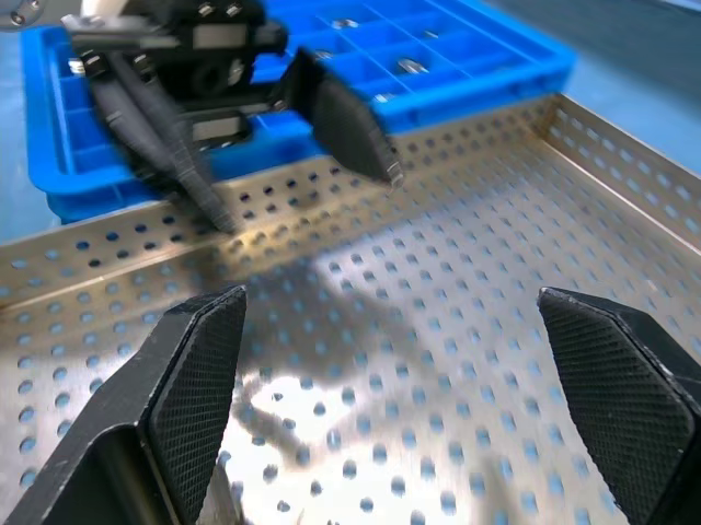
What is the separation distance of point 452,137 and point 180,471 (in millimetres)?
288

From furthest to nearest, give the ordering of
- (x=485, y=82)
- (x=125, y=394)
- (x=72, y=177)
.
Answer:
(x=485, y=82)
(x=72, y=177)
(x=125, y=394)

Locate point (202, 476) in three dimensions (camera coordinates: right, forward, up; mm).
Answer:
(-25, 73, -36)

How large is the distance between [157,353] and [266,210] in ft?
0.683

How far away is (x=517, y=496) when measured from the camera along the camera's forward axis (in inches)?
6.92

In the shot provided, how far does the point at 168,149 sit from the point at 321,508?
0.145 meters

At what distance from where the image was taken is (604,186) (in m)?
0.306

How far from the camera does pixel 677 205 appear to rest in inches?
10.62

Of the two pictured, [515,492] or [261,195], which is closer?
[515,492]

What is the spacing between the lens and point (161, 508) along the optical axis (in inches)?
2.49

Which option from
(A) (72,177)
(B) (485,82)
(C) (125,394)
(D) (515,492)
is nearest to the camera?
(C) (125,394)

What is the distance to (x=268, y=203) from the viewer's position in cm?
26.8

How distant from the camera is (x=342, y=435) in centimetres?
19.0

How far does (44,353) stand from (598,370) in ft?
0.765

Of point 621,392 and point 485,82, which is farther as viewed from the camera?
point 485,82

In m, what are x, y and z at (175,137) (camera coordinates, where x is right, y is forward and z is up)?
(-0.052, 0.129, 0.039)

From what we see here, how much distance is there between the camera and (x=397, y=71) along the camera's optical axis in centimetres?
36.2

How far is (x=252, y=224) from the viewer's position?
27.0 cm

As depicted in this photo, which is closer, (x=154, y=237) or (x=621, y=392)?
(x=621, y=392)

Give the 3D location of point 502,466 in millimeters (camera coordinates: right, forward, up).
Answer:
(67, 184, -87)

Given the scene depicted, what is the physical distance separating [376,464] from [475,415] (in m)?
0.052

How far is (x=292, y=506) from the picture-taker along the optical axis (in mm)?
170

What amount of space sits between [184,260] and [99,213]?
0.168ft
